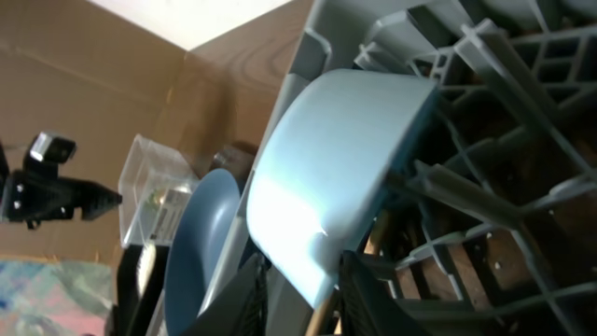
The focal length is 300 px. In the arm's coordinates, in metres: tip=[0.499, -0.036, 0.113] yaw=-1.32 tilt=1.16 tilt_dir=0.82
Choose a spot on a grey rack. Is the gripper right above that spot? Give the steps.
Grey rack: at (440, 40)
Where the gripper would land: (320, 280)
Error right in the picture: about 0.027 m
Error up in the picture: about 0.154 m
Picture right, in the arm's axes = (cos(yaw), sin(yaw)) = (cos(-1.32), sin(-1.32)) = (0.248, -0.969)
Picture up, in the arm's axes = (-sin(yaw), cos(yaw)) = (0.969, 0.248)
Move = error right * picture right + error up * picture up = 0.027 * (0.248, -0.969) + 0.154 * (0.969, 0.248) = (0.156, 0.012) m
New position = tip + move = (0.499, -0.036) + (0.156, 0.012) = (0.655, -0.024) m
Distance to move = sqrt(0.156^2 + 0.012^2) = 0.156 m
Lined up (within 0.02 m)? 0.156 >= 0.02, so no
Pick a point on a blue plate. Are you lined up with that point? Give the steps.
Blue plate: at (215, 201)
Where the gripper would land: (320, 280)
Error right in the picture: about -0.296 m
Error up in the picture: about 0.127 m
Picture right, in the arm's axes = (cos(yaw), sin(yaw)) = (cos(-1.32), sin(-1.32)) = (0.248, -0.969)
Picture up, in the arm's axes = (-sin(yaw), cos(yaw)) = (0.969, 0.248)
Move = error right * picture right + error up * picture up = -0.296 * (0.248, -0.969) + 0.127 * (0.969, 0.248) = (0.050, 0.318) m
New position = tip + move = (0.499, -0.036) + (0.050, 0.318) = (0.549, 0.282) m
Distance to move = sqrt(0.050^2 + 0.318^2) = 0.322 m
Lined up (within 0.02 m)? 0.322 >= 0.02, so no
